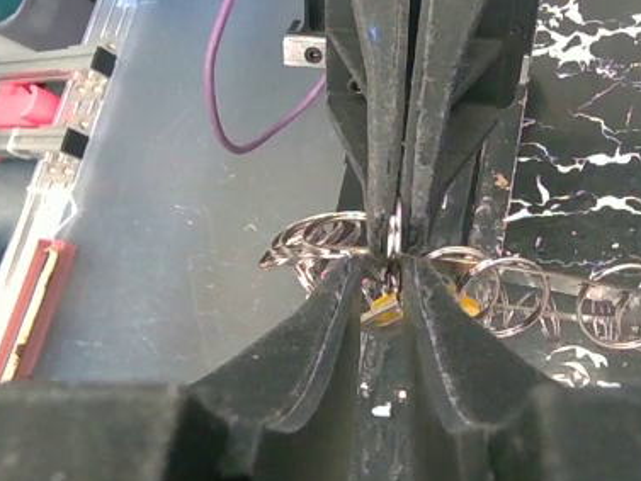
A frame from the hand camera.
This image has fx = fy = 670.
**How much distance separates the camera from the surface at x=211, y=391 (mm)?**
The surface at x=211, y=391 has a depth from the camera of 77 millimeters.

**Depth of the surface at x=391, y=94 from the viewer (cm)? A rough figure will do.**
In this image, the depth of the surface at x=391, y=94 is roughly 15 centimeters.

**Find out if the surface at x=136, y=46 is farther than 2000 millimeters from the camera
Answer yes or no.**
No

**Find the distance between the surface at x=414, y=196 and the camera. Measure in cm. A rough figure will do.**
In this image, the depth of the surface at x=414, y=196 is roughly 15 centimeters.

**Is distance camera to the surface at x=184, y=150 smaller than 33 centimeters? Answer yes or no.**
No

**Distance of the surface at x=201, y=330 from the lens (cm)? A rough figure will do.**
From where the picture was taken, the surface at x=201, y=330 is about 63 centimeters away.

